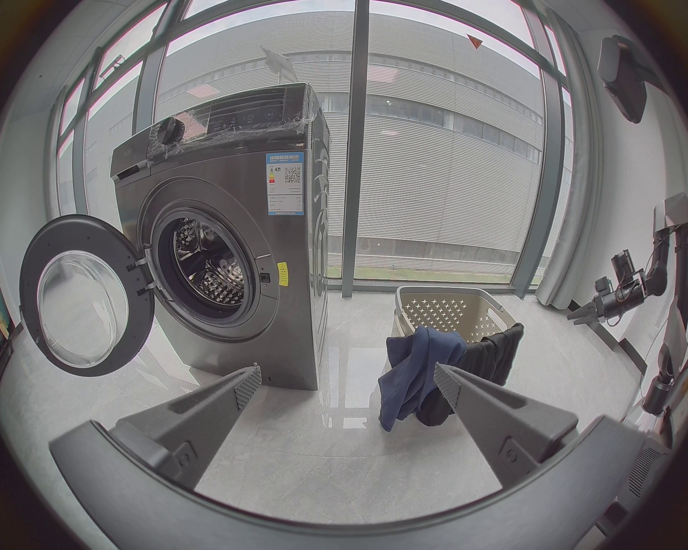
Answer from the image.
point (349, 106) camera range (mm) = 708
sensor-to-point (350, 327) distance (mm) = 933
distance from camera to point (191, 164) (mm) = 271
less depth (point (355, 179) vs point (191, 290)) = point (191, 290)
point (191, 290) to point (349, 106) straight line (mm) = 1028
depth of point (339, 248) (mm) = 1168
